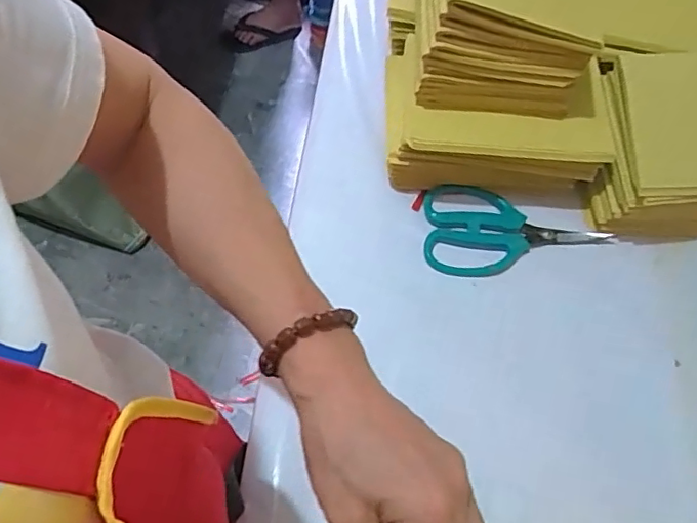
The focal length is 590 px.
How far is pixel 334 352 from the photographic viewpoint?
0.940 ft

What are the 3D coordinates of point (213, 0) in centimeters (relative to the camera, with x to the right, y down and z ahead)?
(-45.5, -88.0, 199.9)

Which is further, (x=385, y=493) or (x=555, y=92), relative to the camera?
(x=555, y=92)

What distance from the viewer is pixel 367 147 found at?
529 mm

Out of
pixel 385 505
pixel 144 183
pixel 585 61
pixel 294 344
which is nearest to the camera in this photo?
pixel 385 505

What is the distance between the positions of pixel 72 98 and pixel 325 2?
1.847 m

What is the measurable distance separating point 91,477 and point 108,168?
0.212 metres

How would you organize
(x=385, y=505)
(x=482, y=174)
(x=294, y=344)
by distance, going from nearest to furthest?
(x=385, y=505) < (x=294, y=344) < (x=482, y=174)

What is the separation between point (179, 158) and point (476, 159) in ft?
0.803

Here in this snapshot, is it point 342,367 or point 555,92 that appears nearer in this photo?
point 342,367

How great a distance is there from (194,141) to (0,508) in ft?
0.722

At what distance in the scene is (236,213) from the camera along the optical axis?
310mm

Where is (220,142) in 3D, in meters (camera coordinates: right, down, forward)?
(-0.070, -0.065, 0.324)

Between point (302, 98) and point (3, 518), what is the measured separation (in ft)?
5.623

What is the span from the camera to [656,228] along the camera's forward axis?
49.0 cm

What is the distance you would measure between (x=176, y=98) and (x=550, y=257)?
0.316 metres

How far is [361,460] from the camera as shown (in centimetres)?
25.6

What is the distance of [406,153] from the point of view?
0.465 metres

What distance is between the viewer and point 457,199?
0.505 meters

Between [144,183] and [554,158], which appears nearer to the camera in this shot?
[144,183]

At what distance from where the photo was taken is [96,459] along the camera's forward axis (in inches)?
6.06

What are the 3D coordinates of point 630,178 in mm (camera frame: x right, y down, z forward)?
(215, -63, 450)

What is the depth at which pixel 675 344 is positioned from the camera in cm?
44.9
